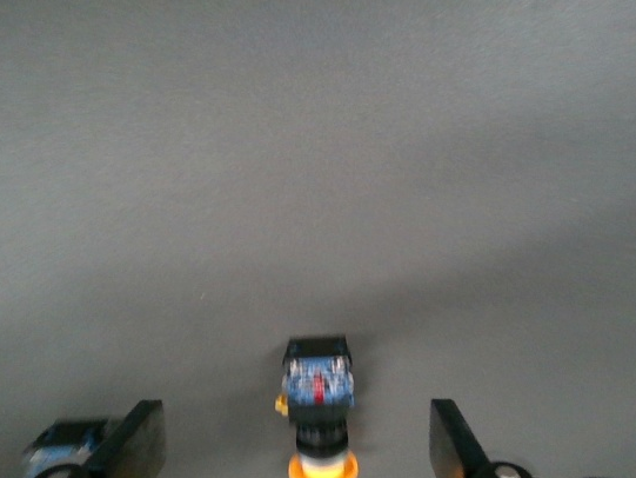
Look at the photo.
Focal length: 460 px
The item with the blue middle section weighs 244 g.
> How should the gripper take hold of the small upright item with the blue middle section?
Close the jaws gently on its sides, taking care not to crush or snag the small part sticking out.
> How much distance separates the camera from the surface at column 423, row 31? (Unit: centimetres)
21.9 cm.
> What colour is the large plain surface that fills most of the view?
It is grey.
> What's the z-distance of the spot at column 62, row 444 from the camera? (Unit: centimetres)
24.1 cm.
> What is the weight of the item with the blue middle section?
It weighs 244 g.
> Depth estimate for the spot at column 321, row 424, please. (Unit: centimetres)
23.2 cm.
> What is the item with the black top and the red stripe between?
It is between the two dark gripper jaws in the view.
